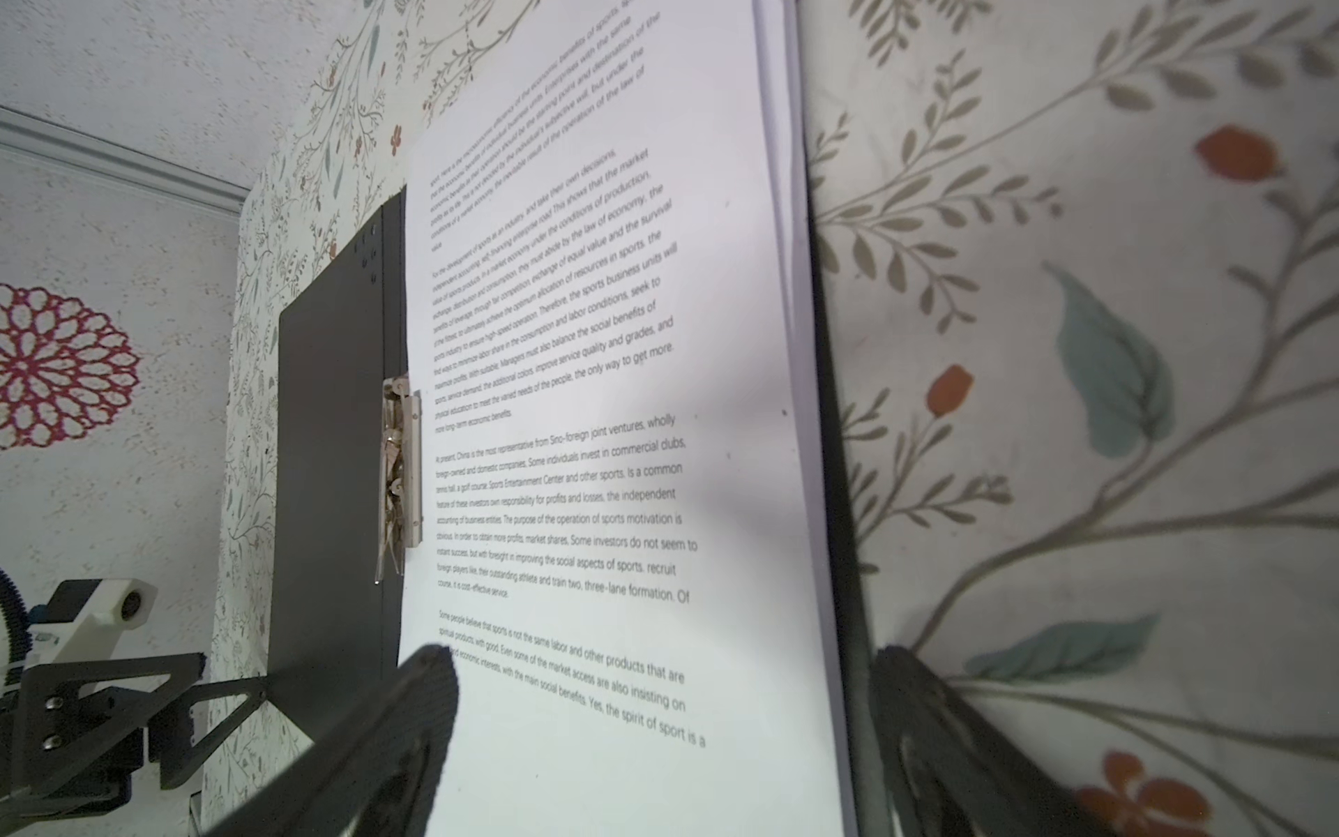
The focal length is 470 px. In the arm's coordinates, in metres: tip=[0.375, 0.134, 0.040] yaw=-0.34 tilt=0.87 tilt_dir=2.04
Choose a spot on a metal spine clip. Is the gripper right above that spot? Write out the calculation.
Metal spine clip: pixel (402, 507)
Spot straight below the gripper: (737, 630)
Gap right in the picture: about -0.194 m
Gap up in the picture: about 0.016 m
Picture right, in the arm's axes = (cos(yaw), sin(yaw)) = (cos(-0.34), sin(-0.34)) = (0.943, -0.333)
Picture up, in the arm's axes = (-sin(yaw), cos(yaw)) = (0.333, 0.943)
Move = gap right * picture right + gap up * picture up = -0.194 * (0.943, -0.333) + 0.016 * (0.333, 0.943) = (-0.178, 0.080) m
Goal = tip + move = (0.375, 0.134) + (-0.178, 0.080) = (0.197, 0.214) m
Length of the move = sqrt((-0.178)^2 + 0.080^2) = 0.195 m
Lined up (within 0.02 m)? 0.195 >= 0.02, so no
